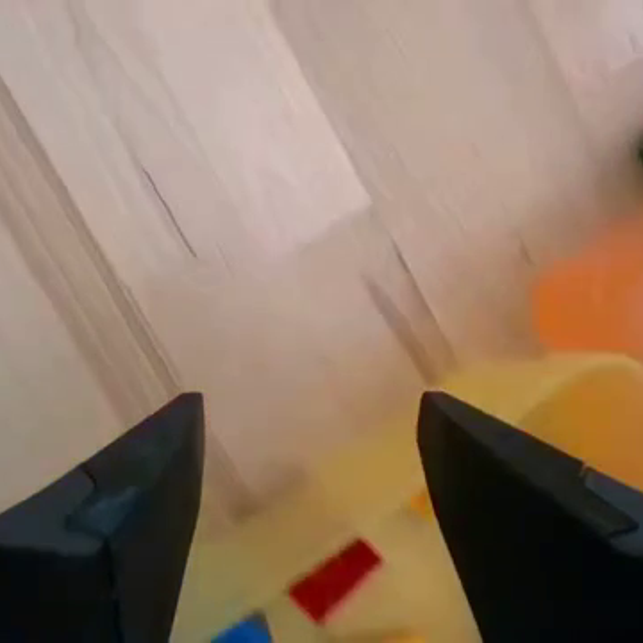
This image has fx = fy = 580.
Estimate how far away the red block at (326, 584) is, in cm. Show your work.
True size ≈ 3.2 cm
Edges: (301, 610), (369, 542)
Apparent size = √((369 − 301)² + (610 − 542)²) = 96 px
Depth = focal length × true size ÷ apparent size = 580 × 3.2 ÷ 96 = 19.3 cm
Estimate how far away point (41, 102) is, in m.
0.194
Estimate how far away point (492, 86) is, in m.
0.223
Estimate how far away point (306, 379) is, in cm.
21.4
